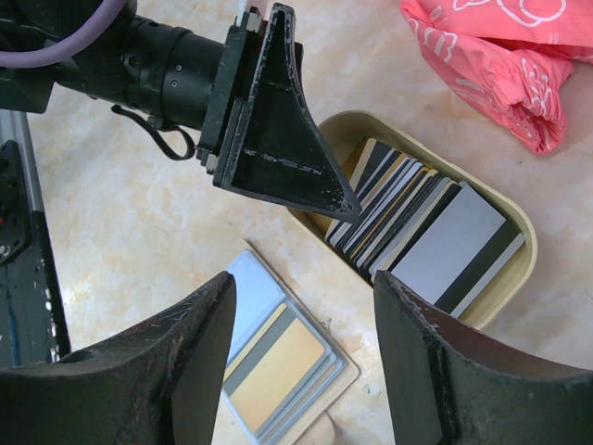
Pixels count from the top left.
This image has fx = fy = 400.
the pocket seen at column 283, row 362 distance to camera (cm) = 30.8
distance camera to pixel column 225, row 87 (cm) = 20.6
dist the pocket seen at column 283, row 362 to pixel column 397, row 85 (cm) = 25.3
estimated 3D distance, pixel column 225, row 87 to pixel column 469, row 274 (cm) = 18.9
